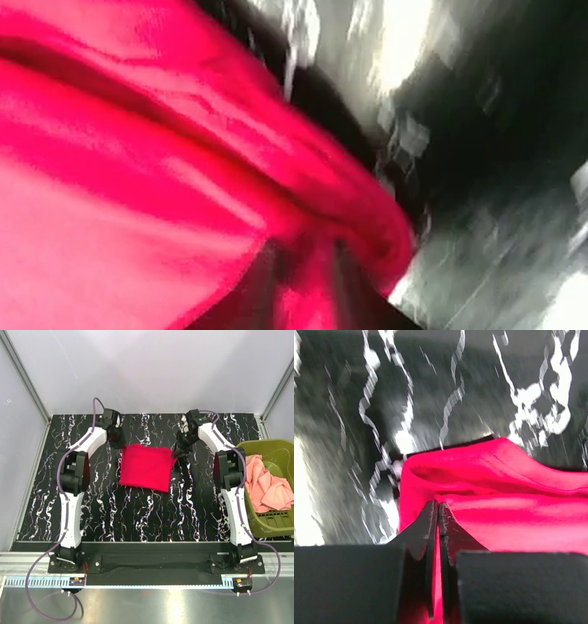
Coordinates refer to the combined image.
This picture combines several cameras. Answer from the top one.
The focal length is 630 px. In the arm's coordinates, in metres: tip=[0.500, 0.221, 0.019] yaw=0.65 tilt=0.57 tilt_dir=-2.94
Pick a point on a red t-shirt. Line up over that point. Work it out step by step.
Red t-shirt: at (32, 195)
Spot straight below the gripper: (304, 251)
Gap right in the picture ≈ -0.077 m
Gap up in the picture ≈ -0.003 m
Picture right, in the arm's axes = (cos(yaw), sin(yaw)) = (cos(0.65), sin(0.65)) = (0.796, 0.605)
Picture up, in the arm's axes = (-sin(yaw), cos(yaw)) = (-0.605, 0.796)
Move = gap right × picture right + gap up × picture up = -0.077 × (0.796, 0.605) + (-0.003) × (-0.605, 0.796) = (-0.059, -0.049) m
Goal = tip + move = (0.500, 0.221) + (-0.059, -0.049) = (0.441, 0.172) m
Length of the move = √((-0.059)² + (-0.049)²) = 0.077 m
Lined up already (within 0.02 m)? 0.077 ≥ 0.02, so no
